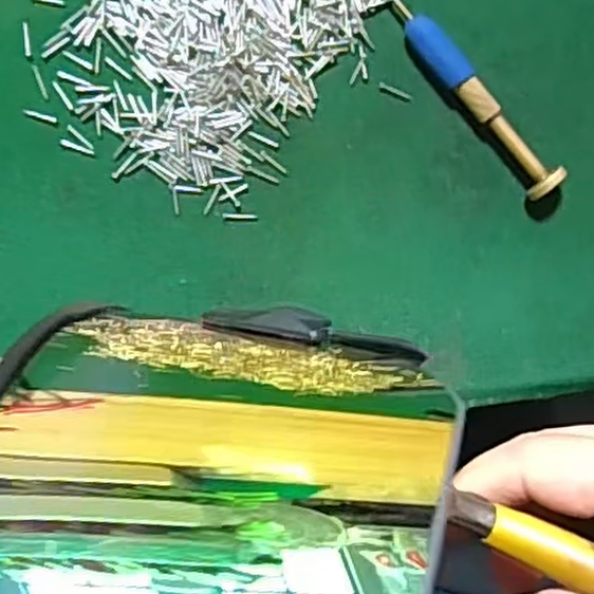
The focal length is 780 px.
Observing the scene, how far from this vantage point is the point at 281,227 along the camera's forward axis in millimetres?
283

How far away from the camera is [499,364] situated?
28.6 cm

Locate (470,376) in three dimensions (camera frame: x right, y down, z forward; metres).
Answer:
(0.064, 0.029, 0.283)

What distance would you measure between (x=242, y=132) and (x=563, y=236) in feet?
0.41

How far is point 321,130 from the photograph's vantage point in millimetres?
283

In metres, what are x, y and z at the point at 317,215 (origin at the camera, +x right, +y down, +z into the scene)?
(0.008, -0.030, 0.284)

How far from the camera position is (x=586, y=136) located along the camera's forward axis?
0.957 feet

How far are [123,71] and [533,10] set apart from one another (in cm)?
15.4

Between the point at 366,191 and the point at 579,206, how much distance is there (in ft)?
0.27

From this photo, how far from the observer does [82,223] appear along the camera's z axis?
277 mm

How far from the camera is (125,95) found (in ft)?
0.91

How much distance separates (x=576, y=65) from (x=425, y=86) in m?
0.06

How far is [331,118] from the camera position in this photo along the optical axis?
0.28 meters

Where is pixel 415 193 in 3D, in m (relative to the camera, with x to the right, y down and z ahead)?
(0.044, -0.038, 0.287)

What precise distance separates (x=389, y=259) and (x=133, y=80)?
0.11 meters

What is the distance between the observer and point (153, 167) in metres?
0.28

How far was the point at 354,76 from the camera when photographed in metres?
0.28
